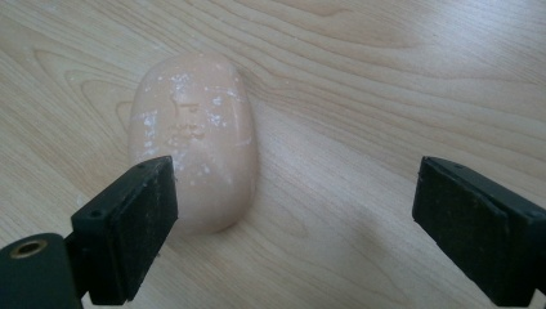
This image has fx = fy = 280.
Q: What's the z-distance of the bar seen at x=193, y=138 from the camera, in inches? Digits only.
A: 4.6
Q: Along the viewing direction, how far away is the spot at x=259, y=157, in inches? Digits only.
A: 5.6
Q: Estimate the distance from the camera to the spot at x=76, y=195. In inches, please. Digits only.
A: 5.5
Q: How far apart are the bar seen at x=193, y=138 and the spot at x=192, y=107 in real space, point to point, in inches? Digits only.
A: 0.6
Q: Say the depth of the spot at x=187, y=156. In inches, please. Digits only.
A: 4.5
Q: From where this photo was taken, how far away is the spot at x=192, y=107, in inches? Digits only.
A: 4.8
